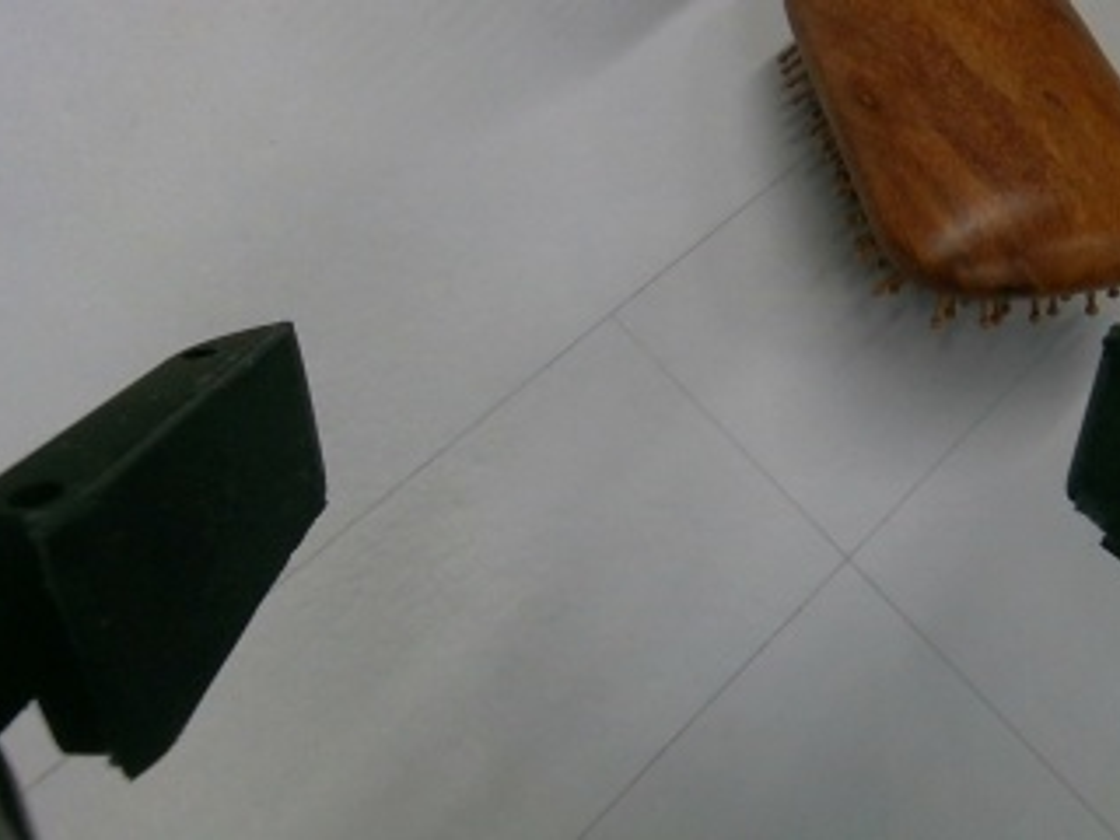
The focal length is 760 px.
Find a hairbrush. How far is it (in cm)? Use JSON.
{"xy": [995, 131], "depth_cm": 18.2}
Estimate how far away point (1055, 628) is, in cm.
19.9
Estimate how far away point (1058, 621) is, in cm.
20.0
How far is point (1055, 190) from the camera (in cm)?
17.6
